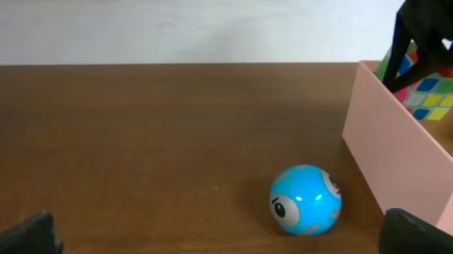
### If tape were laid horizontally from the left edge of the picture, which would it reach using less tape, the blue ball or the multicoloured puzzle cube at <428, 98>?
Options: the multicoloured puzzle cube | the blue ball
the blue ball

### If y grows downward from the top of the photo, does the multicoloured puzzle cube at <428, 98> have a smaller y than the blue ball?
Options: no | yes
yes

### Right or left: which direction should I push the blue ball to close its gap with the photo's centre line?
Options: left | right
left

